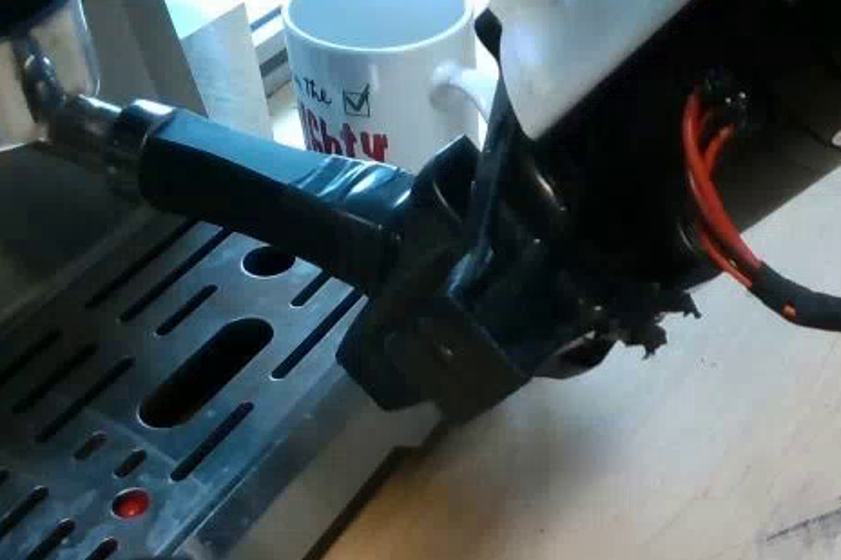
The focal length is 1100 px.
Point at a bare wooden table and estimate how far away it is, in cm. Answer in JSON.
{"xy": [695, 555], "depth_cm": 38.4}
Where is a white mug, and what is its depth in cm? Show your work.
Position in the image: (377, 57)
Endpoints: (294, 86), (476, 52)
Apparent size = √((476 − 294)² + (86 − 52)²) = 185 px
True size ≈ 7.9 cm
Depth = focal length × true size ÷ apparent size = 1100 × 7.9 ÷ 185 = 47.0 cm
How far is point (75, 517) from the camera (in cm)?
32.0
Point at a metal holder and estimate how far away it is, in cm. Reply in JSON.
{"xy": [15, 75], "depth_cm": 27.4}
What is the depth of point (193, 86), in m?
0.43
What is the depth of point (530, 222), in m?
0.24
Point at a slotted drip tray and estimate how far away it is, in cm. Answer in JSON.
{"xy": [78, 446], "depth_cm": 34.0}
